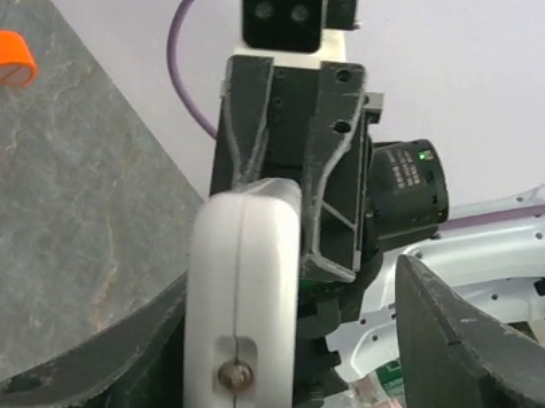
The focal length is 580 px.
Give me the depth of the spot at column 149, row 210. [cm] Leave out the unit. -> 66.1
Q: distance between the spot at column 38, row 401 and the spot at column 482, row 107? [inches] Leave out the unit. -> 29.1
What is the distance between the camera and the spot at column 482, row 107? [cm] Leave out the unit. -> 72.7
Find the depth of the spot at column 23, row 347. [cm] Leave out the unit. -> 43.3
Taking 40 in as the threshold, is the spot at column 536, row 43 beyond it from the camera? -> No
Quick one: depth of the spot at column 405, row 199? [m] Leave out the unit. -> 0.340
